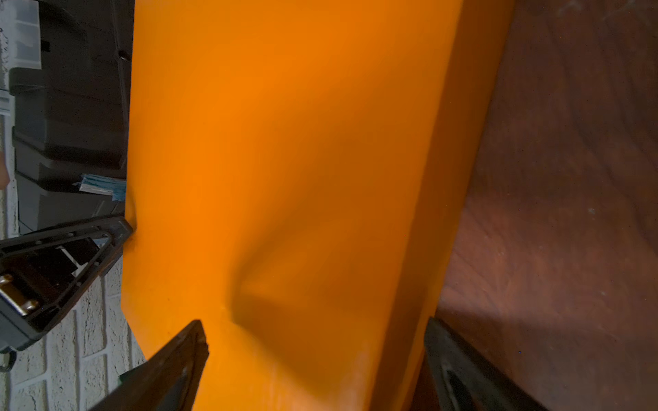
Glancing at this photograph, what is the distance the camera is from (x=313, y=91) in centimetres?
7.7

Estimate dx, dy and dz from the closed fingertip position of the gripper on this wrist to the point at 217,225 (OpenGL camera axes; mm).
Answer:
(-51, 40, -17)

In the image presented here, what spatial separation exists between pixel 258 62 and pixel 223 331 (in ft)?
0.39

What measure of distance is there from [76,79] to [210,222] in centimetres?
26.3

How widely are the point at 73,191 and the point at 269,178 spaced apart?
30.9 centimetres

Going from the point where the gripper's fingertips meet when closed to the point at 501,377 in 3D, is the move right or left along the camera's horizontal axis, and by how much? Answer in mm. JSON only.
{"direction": "right", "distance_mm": 54}

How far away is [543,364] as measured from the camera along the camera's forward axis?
0.13 metres

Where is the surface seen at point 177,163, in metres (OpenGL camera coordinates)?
(-0.083, 0.021, -0.135)

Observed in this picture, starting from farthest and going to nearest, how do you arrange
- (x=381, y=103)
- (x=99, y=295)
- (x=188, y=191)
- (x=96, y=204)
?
(x=99, y=295) > (x=96, y=204) > (x=188, y=191) > (x=381, y=103)

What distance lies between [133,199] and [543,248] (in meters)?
0.29

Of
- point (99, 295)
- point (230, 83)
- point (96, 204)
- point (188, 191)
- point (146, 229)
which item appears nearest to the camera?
point (230, 83)

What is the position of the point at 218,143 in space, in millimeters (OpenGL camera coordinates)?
(-48, 26, -108)

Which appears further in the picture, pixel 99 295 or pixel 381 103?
pixel 99 295

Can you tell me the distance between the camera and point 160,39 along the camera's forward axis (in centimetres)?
14.7

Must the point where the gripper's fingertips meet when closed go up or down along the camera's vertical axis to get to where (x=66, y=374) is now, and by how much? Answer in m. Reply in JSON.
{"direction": "down", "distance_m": 0.291}

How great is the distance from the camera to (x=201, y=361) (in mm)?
89

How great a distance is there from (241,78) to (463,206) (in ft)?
0.47

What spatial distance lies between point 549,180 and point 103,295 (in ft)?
2.60

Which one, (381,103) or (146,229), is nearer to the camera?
(381,103)

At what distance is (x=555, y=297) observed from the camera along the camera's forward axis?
0.406 ft

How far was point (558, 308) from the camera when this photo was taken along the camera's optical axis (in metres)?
0.12

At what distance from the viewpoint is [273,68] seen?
0.09 metres

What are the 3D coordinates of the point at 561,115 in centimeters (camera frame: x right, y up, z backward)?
(12.8, 4.3, -12.1)

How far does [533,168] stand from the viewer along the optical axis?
5.05 inches

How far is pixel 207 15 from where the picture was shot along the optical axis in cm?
10.9

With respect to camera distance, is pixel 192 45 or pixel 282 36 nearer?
pixel 282 36

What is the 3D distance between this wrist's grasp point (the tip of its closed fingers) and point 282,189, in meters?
0.06
